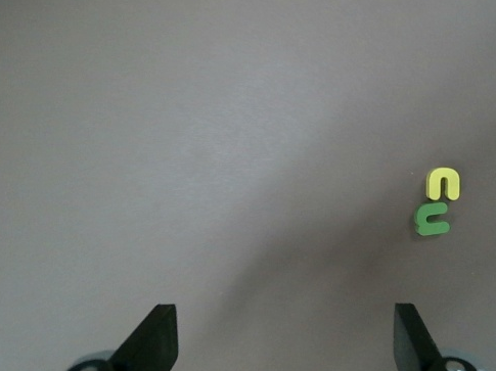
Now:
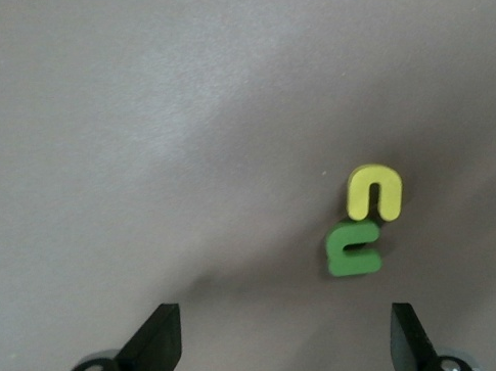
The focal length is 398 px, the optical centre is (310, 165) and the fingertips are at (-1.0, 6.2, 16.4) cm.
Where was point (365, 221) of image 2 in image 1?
[439, 200]
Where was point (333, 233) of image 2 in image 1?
[419, 209]
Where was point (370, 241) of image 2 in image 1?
[442, 213]
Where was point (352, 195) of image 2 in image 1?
[430, 185]
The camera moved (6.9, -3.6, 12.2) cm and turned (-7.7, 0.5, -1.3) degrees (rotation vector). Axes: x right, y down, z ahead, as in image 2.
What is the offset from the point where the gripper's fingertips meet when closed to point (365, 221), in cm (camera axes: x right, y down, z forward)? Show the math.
Same point in image 1: (439, 200)
Lens distortion: small
With the camera's turn undone = (439, 200) rotated by (7.7, -0.5, 1.3) degrees = (435, 149)
Parallax in y = 149 − 221 = -72 px
Pixels from centre = 149 − 165 = -16 px
Depth = (focal length × move down − pixels from centre × move ahead) ÷ parallax = (398 × (-3.6) − (-16) × 12.2) ÷ (-72) = (-1432.8 − (-195.2)) ÷ (-72) = -1237.6 ÷ (-72) = 17.2 cm
Right of the camera = (x − centre x) × depth ÷ focal length = (365 − 310) × 17.2 ÷ 398 = 2.4 cm
Down from the camera = (y − centre y) × depth ÷ focal length = (221 − 165) × 17.2 ÷ 398 = 2.4 cm
Offset = (right, down, depth) − fingertips = (2.4, 2.4, 17.2) − (-1.0, 6.2, 16.4) = (3.4, -3.8, 0.8) cm
Between the fingers? no
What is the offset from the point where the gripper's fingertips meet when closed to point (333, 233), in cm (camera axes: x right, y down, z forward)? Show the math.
Same point in image 1: (419, 209)
Lens distortion: small
With the camera's turn undone = (419, 209) rotated by (7.7, -0.5, 1.3) degrees = (414, 158)
Parallax in x = 414 − 333 = 81 px
Pixels from centre = 414 − 310 = 104 px
Depth = (focal length × move right − pixels from centre × move ahead) ÷ parallax = (398 × 6.9 − 104 × 12.2) ÷ 81 = (2746.2 − 1268.8) ÷ 81 = 1477.4 ÷ 81 = 18.2 cm
Right of the camera = (x − centre x) × depth ÷ focal length = (333 − 310) × 18.2 ÷ 398 = 1.1 cm
Down from the camera = (y − centre y) × depth ÷ focal length = (233 − 165) × 18.2 ÷ 398 = 3.1 cm
Offset = (right, down, depth) − fingertips = (1.1, 3.1, 18.2) − (-1.0, 6.2, 16.4) = (2.1, -3.1, 1.8) cm
Between the fingers? no
